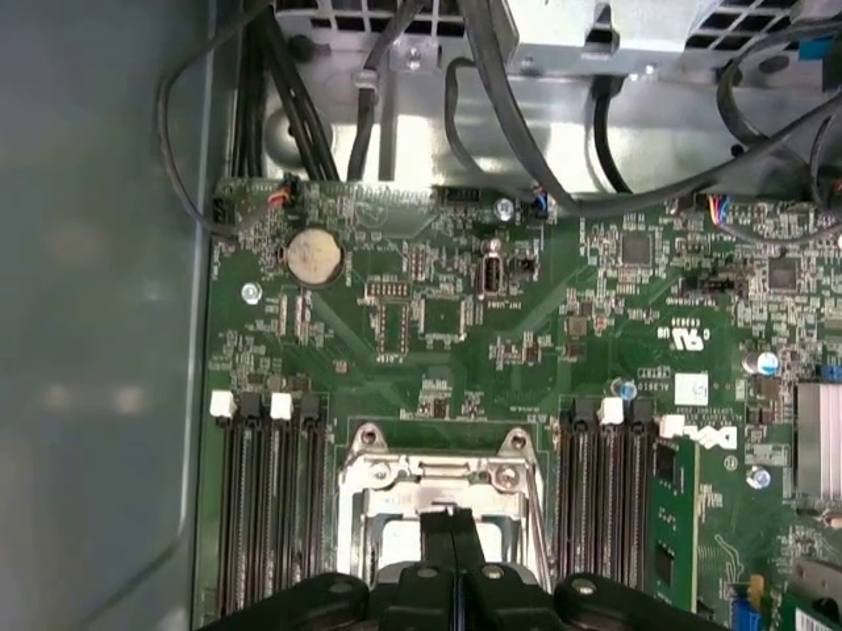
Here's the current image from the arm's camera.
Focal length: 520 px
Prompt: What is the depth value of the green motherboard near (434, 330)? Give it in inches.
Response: 7.8 in

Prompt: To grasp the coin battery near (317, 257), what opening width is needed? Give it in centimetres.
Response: 2.1 cm

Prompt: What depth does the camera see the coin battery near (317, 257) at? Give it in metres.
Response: 0.192 m

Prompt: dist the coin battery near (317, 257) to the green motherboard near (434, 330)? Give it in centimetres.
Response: 5.1 cm

